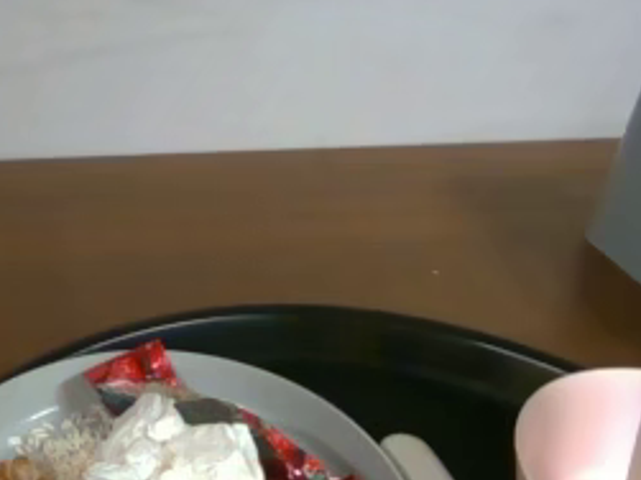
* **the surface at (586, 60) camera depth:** 69.6 centimeters.
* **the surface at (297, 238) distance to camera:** 52.2 centimeters.
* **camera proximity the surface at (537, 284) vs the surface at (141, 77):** The surface at (537, 284).
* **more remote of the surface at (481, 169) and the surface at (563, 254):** The surface at (481, 169).
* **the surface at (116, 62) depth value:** 57.6 centimeters.
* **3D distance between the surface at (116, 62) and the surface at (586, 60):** 36.1 centimeters.
